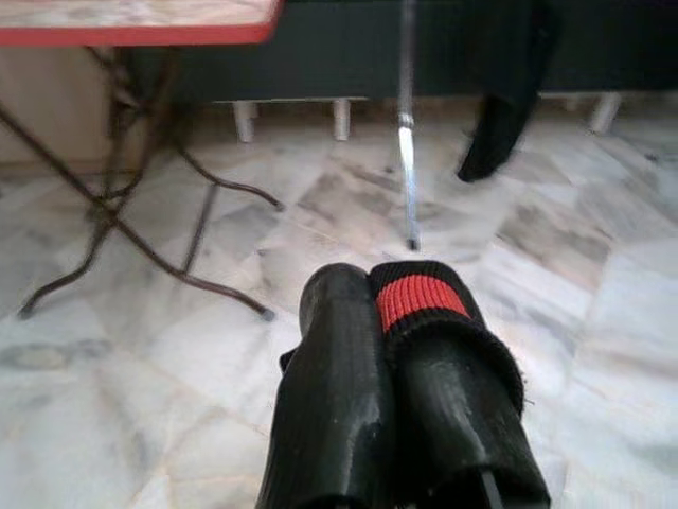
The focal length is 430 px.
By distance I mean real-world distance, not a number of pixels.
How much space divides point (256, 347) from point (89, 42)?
26.68 inches

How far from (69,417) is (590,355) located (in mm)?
1104

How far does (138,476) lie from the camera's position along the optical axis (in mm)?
777

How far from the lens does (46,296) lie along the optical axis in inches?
43.06

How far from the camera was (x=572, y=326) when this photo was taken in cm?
102.4

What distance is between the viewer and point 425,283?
0.074 m

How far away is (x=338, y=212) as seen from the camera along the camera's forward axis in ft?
4.487

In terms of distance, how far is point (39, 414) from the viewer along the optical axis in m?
0.860

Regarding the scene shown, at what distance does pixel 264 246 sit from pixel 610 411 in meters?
0.914

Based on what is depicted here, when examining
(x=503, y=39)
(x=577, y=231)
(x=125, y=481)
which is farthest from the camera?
(x=577, y=231)

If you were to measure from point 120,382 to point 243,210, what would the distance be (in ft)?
2.093

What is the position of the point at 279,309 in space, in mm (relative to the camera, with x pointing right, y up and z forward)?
(-156, -135, 1064)

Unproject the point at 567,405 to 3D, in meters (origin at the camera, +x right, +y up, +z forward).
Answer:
(0.455, -0.308, 0.876)

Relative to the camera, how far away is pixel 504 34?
3.154ft

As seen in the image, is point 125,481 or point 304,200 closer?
point 125,481

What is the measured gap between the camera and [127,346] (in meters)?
0.976

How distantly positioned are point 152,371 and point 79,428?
0.161m

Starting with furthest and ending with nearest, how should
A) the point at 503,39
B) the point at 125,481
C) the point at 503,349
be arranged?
the point at 503,39 > the point at 125,481 > the point at 503,349

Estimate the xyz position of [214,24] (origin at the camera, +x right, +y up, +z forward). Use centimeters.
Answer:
(-13.8, 24.6, 46.4)

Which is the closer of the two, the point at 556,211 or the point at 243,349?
the point at 243,349

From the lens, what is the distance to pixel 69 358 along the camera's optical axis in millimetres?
951

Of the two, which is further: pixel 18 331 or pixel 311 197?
pixel 311 197

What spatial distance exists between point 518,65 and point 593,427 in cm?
79.1
